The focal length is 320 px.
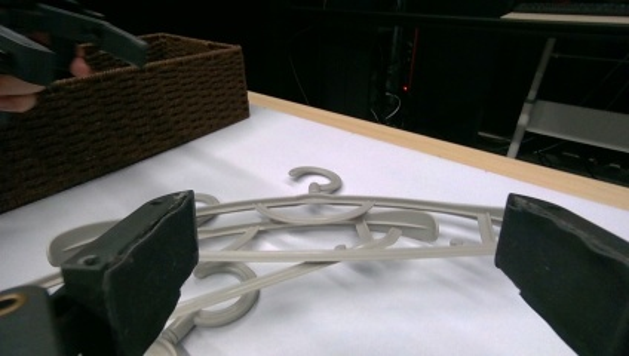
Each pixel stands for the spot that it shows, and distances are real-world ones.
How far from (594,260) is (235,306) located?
232mm

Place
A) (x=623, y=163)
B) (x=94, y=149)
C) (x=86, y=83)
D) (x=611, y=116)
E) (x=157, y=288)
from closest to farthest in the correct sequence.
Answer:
1. (x=157, y=288)
2. (x=86, y=83)
3. (x=94, y=149)
4. (x=611, y=116)
5. (x=623, y=163)

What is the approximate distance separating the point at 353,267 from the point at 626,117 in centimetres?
158.6

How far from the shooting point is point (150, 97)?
436 millimetres

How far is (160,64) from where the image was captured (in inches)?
16.96

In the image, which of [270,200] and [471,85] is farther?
[471,85]

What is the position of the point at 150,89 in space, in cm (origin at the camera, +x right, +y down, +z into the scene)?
(-22.0, -11.9, 43.2)

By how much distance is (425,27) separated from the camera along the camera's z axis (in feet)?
3.463

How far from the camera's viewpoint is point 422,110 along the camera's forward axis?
1639 millimetres

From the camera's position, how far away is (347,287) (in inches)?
10.41

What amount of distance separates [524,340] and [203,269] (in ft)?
0.815

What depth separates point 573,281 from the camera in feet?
0.215

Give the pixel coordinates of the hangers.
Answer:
(327, 223)

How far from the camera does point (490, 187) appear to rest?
1.228 feet

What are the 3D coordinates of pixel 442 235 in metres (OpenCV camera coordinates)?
(0.125, 0.056, 0.312)

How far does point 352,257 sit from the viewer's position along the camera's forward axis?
0.239m

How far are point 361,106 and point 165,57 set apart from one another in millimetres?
1041

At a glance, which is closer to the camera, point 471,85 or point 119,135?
point 119,135
